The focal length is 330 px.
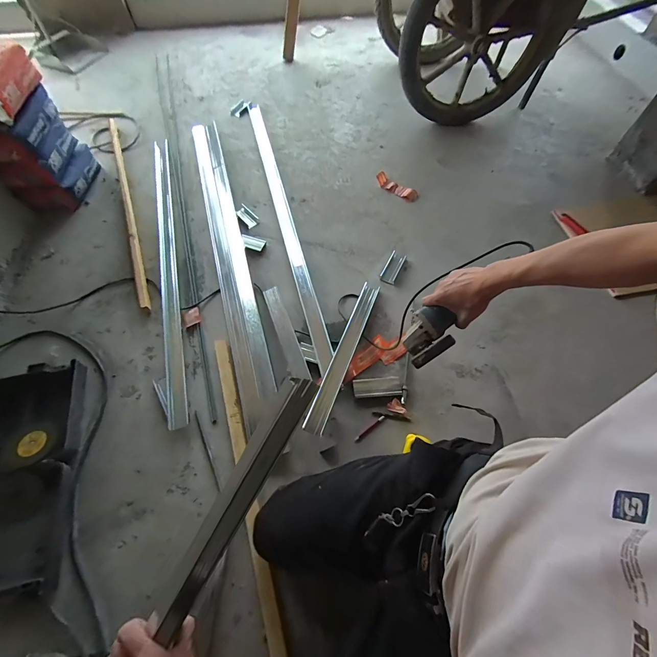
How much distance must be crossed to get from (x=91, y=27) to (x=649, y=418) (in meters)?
2.611

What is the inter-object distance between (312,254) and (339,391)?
0.471 m

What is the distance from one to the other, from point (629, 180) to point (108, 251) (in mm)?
1885

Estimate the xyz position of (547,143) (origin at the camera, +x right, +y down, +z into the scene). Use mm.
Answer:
(934, -786, 1388)

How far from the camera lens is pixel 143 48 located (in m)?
1.646

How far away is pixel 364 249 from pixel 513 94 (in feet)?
3.558

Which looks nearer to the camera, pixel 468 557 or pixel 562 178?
pixel 468 557

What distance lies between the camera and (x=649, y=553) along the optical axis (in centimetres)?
21.1

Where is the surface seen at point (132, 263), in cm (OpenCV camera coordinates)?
(-62.5, -20.8, 104.1)

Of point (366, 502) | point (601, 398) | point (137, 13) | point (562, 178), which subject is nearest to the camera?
point (366, 502)

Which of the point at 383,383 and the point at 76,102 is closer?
the point at 383,383

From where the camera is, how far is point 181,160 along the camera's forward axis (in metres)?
1.296

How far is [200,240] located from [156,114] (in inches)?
31.83

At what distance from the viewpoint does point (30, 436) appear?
76.7 centimetres

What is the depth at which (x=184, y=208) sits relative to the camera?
118.2 centimetres

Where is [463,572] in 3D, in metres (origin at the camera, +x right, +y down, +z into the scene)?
(0.147, 0.267, 0.357)

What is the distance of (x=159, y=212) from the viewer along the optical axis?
45.88 inches

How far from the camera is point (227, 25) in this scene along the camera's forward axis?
5.803ft

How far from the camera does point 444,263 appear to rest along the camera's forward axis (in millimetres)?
1101

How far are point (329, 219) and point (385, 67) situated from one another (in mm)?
1014

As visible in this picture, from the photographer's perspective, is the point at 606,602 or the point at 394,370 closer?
the point at 606,602

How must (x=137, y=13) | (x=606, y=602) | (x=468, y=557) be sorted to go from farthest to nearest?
(x=137, y=13), (x=468, y=557), (x=606, y=602)

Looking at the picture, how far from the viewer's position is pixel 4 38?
1.590 meters
